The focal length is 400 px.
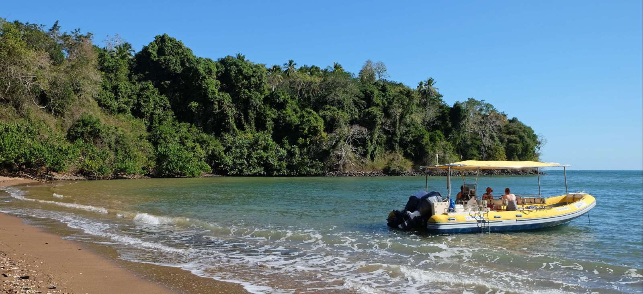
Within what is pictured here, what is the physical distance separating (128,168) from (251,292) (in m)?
32.1

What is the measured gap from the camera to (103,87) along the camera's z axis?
1570 inches

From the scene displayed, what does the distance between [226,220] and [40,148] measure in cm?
2129

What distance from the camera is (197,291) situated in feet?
18.3

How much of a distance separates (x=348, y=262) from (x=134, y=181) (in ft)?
93.8

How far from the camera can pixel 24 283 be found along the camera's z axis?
5.11 meters

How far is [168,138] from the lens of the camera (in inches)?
1540

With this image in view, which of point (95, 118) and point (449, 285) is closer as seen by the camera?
point (449, 285)

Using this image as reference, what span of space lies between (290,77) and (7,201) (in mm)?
42403

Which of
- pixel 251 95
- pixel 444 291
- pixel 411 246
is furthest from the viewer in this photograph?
pixel 251 95

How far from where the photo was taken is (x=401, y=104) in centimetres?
4922

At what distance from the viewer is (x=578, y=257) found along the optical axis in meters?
8.86

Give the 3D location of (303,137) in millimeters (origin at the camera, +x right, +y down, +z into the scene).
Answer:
(-2047, -1058, 45281)

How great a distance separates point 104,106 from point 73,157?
35.7ft

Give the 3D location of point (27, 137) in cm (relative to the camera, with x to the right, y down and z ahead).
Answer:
(-1984, -65, 2666)

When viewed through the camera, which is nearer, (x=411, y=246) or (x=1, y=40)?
(x=411, y=246)

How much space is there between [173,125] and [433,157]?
29.7 metres

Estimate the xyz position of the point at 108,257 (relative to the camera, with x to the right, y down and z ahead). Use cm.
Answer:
(-397, 206, 736)

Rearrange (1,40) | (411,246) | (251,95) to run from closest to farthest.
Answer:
(411,246), (1,40), (251,95)

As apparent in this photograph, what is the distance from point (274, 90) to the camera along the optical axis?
4641 cm

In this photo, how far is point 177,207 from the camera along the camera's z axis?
52.1 feet

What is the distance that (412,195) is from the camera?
12.0 m
